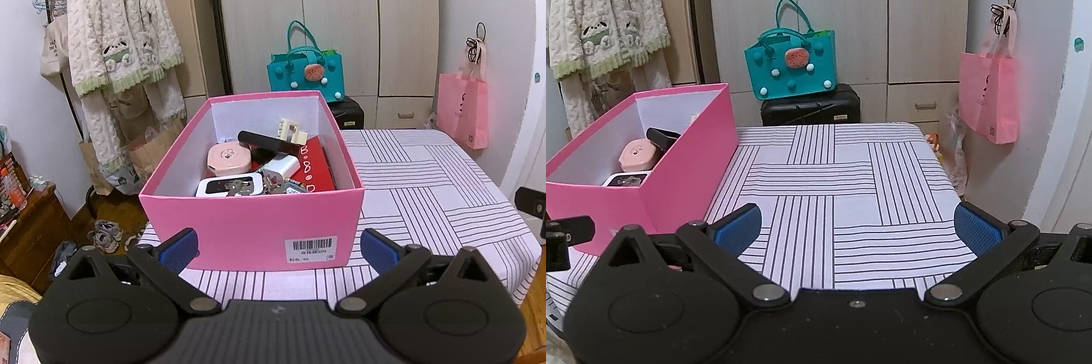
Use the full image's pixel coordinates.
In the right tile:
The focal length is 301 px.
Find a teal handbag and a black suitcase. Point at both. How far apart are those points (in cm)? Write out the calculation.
Teal handbag: at (791, 67), depth ≈ 98.4 cm
Black suitcase: at (812, 109), depth ≈ 103.6 cm
Gap across the image ≈ 15.3 cm
Depth gap = 103.6 − 98.4 = 5.2 cm
Distance = √(gap across the image² + depth gap²) = √(15.3² + 5.2²) = 16.2 cm
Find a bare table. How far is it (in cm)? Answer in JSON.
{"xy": [843, 180], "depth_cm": 41.3}
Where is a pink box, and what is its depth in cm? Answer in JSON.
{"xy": [688, 165], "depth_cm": 30.0}
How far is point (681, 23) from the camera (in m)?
1.13
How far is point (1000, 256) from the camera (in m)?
0.07
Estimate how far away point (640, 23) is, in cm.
94.6
